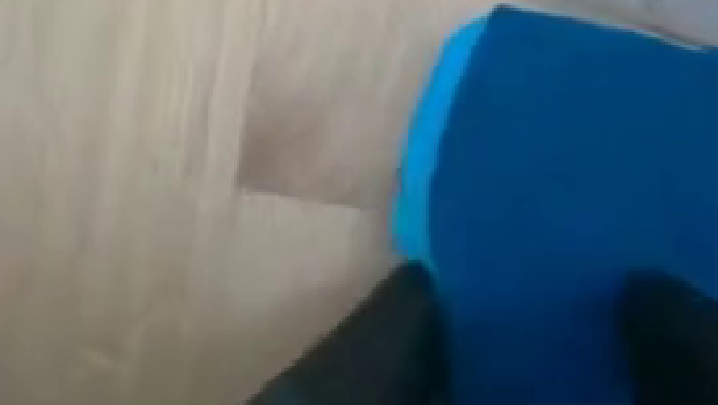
Q1. What distance separates the table at (3, 103) from the spot at (661, 290)?
(A) 34.1 cm (B) 15.9 cm (C) 72.8 cm (D) 7.5 cm
A1. D

Q2. Find the distance between the table at (3, 103) and the camera.
(A) 13.8 cm (B) 6.3 cm (C) 4.2 cm (D) 9.3 cm
A2. D

Q3. From where this photo was taken, how far away is the spot at (167, 93)?
(A) 1.0 cm (B) 2.2 cm (C) 4.6 cm (D) 9.8 cm
A3. D

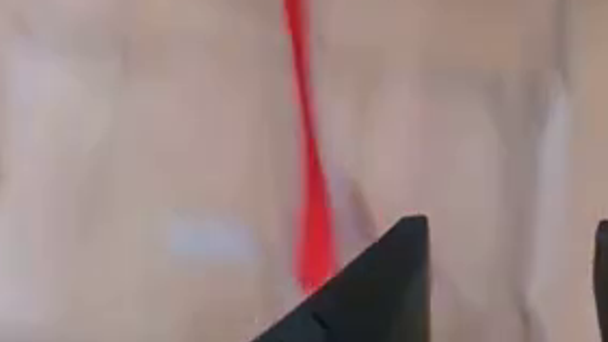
Q4. What distance separates the spot at (524, 102) from the spot at (438, 340)?
(A) 5.0 cm (B) 10.9 cm
A4. B

Q5. Find the distance between the spot at (96, 325) and the camera.
(A) 14.6 cm (B) 31.7 cm
A5. B

Q6. From where this photo was taken, how far away is the spot at (135, 137)?
(A) 33.4 cm (B) 55.8 cm (C) 19.9 cm (D) 93.4 cm
A6. A

